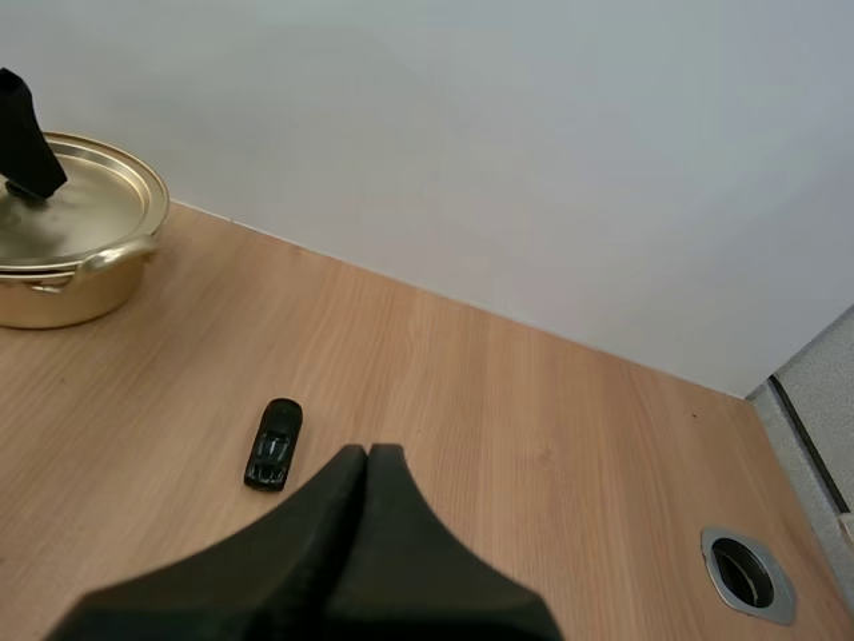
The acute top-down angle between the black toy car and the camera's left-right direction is 87 degrees.
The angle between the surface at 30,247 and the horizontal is 5 degrees.
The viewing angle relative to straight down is 50 degrees.
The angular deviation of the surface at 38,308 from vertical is 11 degrees.
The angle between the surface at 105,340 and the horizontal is 0 degrees.
